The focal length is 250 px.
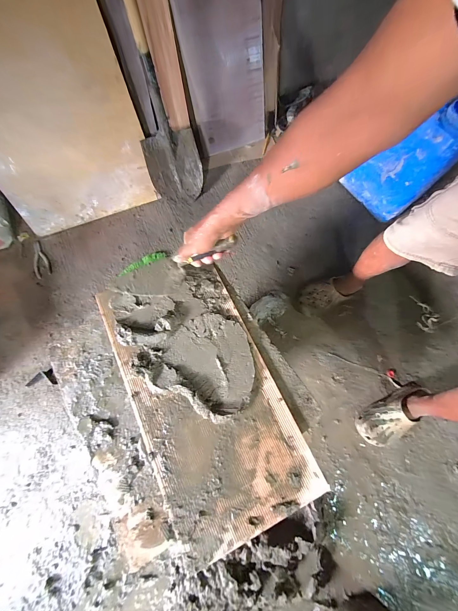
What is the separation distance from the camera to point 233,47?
0.998m

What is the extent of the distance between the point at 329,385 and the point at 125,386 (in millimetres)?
690

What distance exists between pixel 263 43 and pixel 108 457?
5.159 ft

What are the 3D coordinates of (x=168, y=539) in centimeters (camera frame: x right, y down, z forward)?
(-11.5, 44.4, 46.7)

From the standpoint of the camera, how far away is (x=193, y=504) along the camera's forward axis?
473 millimetres

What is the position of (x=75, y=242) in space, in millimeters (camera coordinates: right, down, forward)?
(-687, -283, 1101)

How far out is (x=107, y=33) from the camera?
2.776 feet

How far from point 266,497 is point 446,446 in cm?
74.5

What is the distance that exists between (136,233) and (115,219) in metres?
0.129

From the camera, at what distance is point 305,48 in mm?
1164

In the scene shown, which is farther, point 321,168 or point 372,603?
point 372,603

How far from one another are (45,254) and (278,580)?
139.9cm

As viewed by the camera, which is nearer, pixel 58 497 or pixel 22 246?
pixel 58 497

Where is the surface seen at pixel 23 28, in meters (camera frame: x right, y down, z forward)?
(-0.639, -0.861, 0.766)

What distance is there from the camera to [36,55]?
81.2 centimetres

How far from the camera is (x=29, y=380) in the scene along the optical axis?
35.54 inches

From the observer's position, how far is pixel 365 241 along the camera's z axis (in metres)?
1.071

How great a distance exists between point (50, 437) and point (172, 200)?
1048 mm

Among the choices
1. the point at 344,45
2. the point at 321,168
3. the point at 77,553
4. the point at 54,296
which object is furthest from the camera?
the point at 344,45

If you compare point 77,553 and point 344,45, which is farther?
point 344,45

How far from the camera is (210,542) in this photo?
0.458 m

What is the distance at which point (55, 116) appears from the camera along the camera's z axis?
90.4cm

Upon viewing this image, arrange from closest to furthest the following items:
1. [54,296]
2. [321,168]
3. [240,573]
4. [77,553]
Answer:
[321,168]
[240,573]
[77,553]
[54,296]
